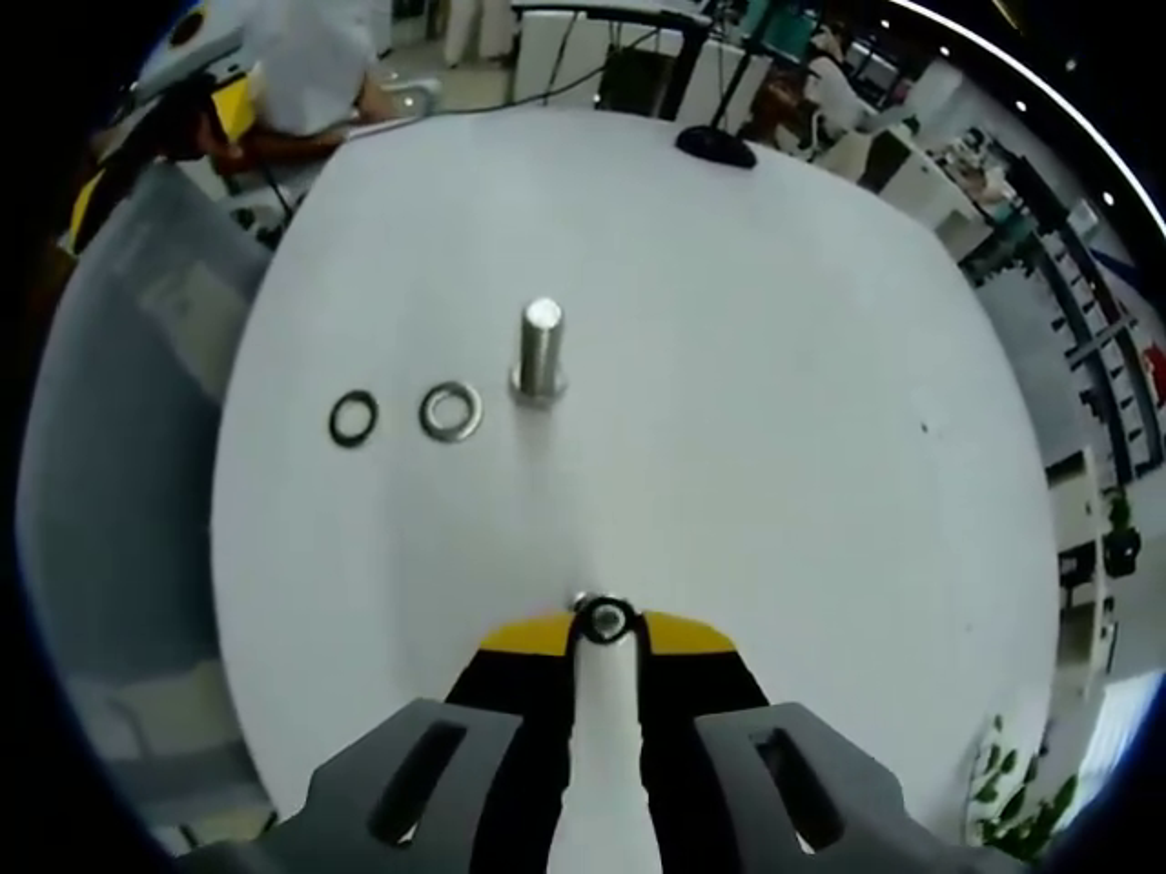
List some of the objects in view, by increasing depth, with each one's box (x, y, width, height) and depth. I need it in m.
silver metal bolt: [512, 299, 53, 107], 0.193 m
silver metal washer: [419, 381, 64, 61], 0.199 m
black round stand base: [676, 126, 80, 43], 0.337 m

